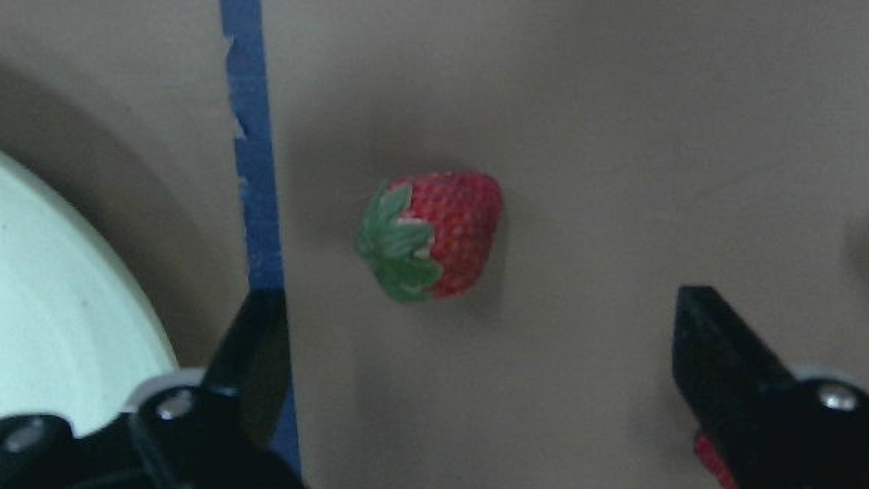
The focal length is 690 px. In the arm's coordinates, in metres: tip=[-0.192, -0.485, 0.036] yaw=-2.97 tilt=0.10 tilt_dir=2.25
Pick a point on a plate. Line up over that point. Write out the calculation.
Plate: pixel (33, 299)
Going straight down, the gripper lands at: (475, 293)
Offset right in the picture ≈ -0.117 m
Offset up in the picture ≈ -0.007 m
Picture right, in the arm's axes = (cos(yaw), sin(yaw)) = (cos(-2.97), sin(-2.97)) = (-0.985, -0.171)
Picture up, in the arm's axes = (-sin(yaw), cos(yaw)) = (0.171, -0.985)
Move = offset right × picture right + offset up × picture up = -0.117 × (-0.985, -0.171) + (-0.007) × (0.171, -0.985) = (0.114, 0.027) m
New position = tip + move = (-0.192, -0.485) + (0.114, 0.027) = (-0.078, -0.458) m
Distance to move = √(0.114² + 0.027²) = 0.117 m
Already lined up (within 0.02 m)? 0.117 ≥ 0.02, so no
